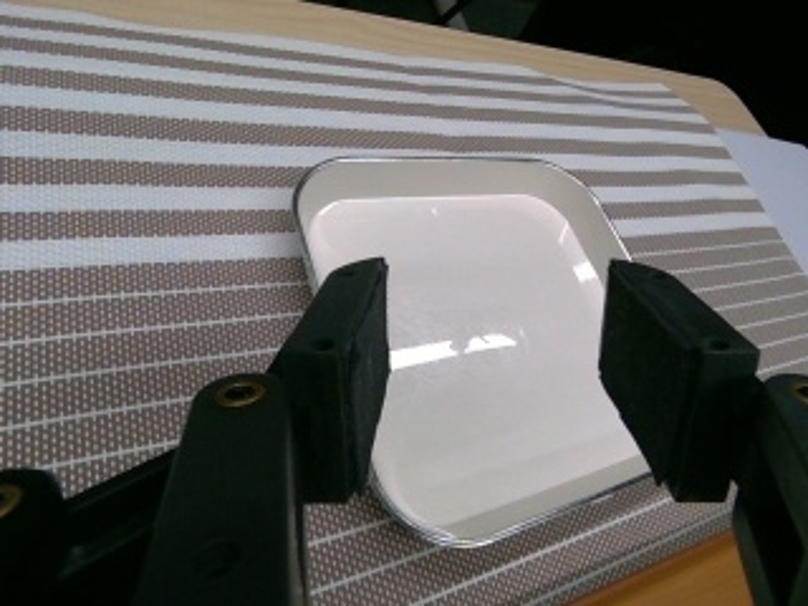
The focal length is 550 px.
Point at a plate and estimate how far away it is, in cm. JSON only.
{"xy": [503, 445], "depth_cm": 19.8}
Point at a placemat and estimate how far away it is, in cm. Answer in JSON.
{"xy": [130, 137], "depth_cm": 20.1}
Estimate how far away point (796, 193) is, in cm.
41.1
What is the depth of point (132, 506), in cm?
6.7
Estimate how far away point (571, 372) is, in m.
0.229
